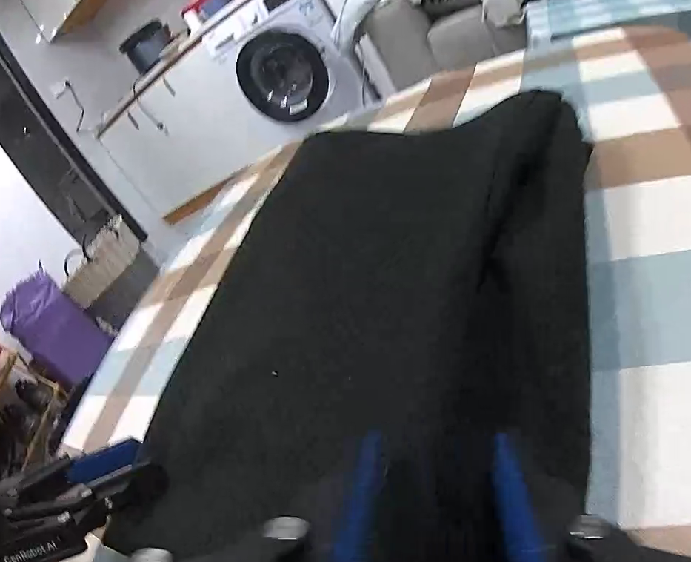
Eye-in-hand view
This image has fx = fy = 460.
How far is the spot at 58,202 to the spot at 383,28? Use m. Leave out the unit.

2.60

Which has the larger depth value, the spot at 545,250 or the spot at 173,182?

spot at 173,182

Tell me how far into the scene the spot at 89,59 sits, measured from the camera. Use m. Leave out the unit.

2.61

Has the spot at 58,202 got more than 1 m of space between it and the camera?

yes

